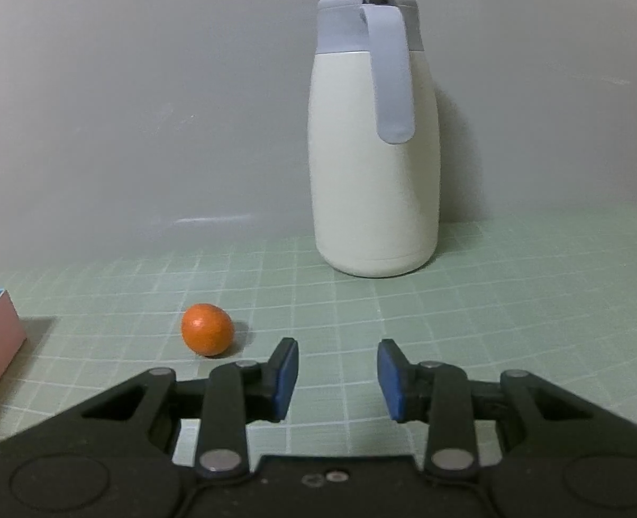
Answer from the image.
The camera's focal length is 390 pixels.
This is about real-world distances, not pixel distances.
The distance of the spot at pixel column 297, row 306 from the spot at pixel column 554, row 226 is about 13.4 in.
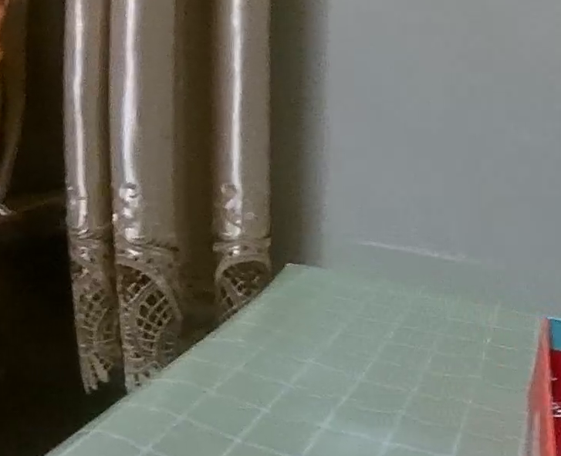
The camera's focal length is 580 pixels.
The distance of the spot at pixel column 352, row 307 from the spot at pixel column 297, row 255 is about 7.3 in.
